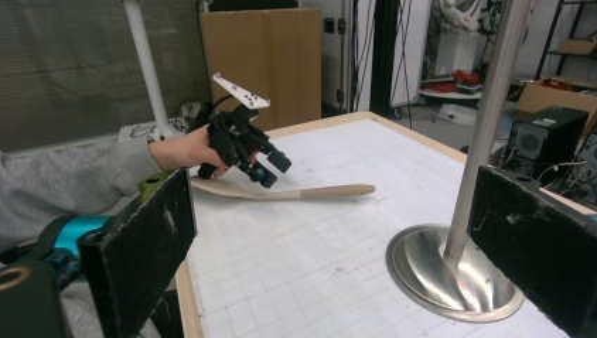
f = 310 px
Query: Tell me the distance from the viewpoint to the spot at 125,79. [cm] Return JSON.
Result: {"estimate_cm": 216.3}
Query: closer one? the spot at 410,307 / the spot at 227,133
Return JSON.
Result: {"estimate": "spot at 410,307"}
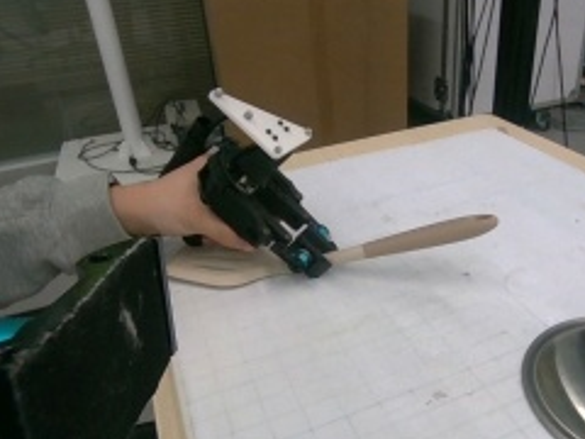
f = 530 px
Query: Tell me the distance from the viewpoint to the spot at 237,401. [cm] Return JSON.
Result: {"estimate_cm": 36.8}
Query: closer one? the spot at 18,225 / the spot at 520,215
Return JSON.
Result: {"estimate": "spot at 18,225"}
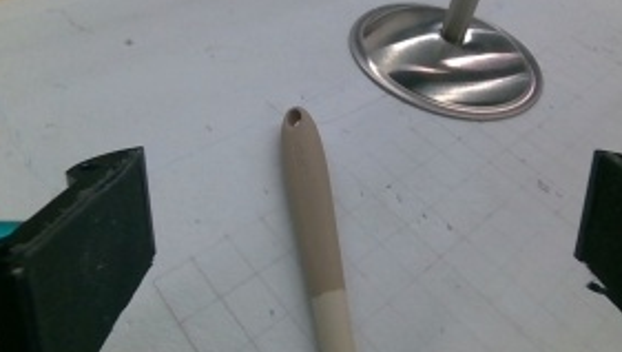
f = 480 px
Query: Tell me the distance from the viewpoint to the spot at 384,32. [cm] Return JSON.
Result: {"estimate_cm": 36.4}
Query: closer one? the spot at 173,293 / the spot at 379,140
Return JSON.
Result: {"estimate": "spot at 173,293"}
